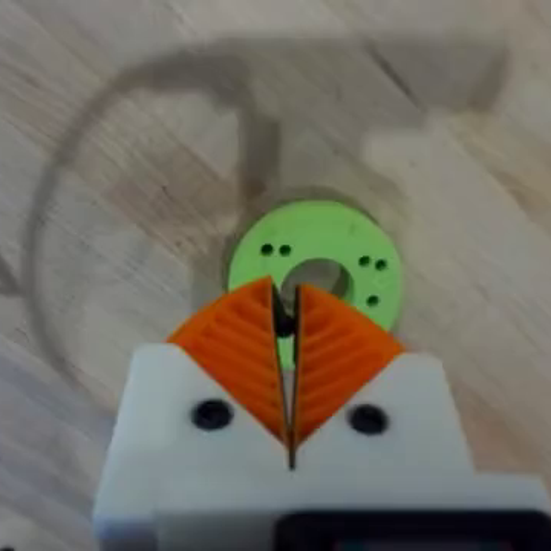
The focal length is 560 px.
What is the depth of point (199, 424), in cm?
14.0
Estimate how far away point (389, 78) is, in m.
0.267
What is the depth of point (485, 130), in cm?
27.9
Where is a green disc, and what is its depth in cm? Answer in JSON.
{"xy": [312, 230], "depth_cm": 26.7}
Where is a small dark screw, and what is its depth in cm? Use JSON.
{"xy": [211, 415], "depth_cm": 14.3}
